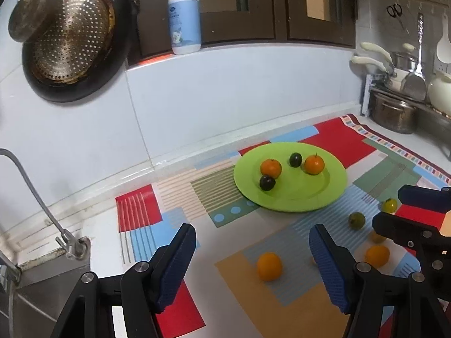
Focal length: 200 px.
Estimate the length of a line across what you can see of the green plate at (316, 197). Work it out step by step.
True size ≈ 21.7 cm
Edges: (233, 175), (347, 178)
Size in the image = sqrt((347 - 233)^2 + (178 - 175)^2) = 114 px
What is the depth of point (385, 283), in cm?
6.3
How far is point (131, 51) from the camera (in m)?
0.30
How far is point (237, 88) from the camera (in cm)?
40.2
